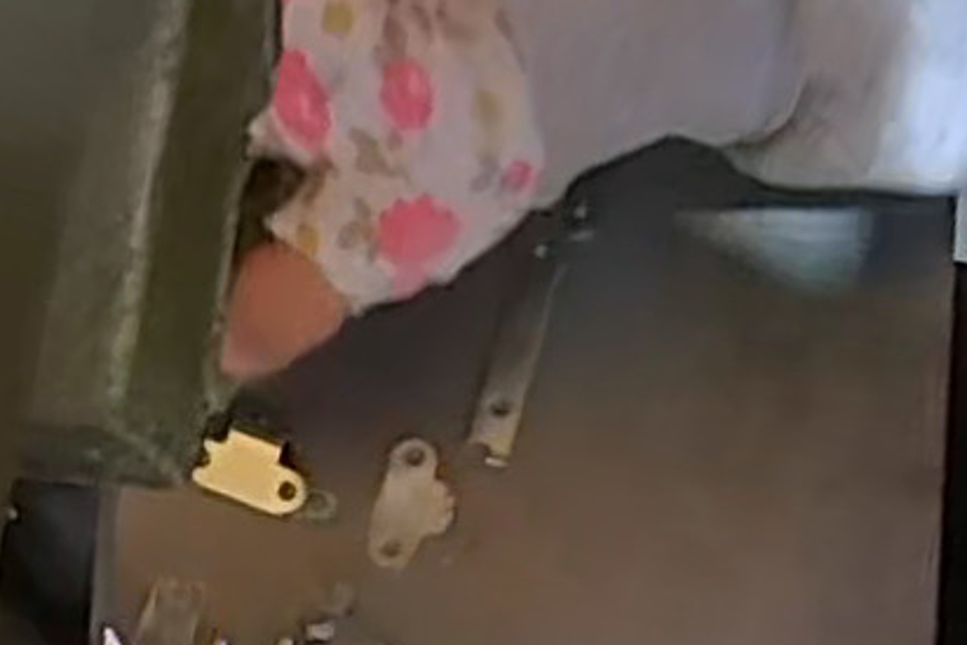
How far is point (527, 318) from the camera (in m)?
0.372
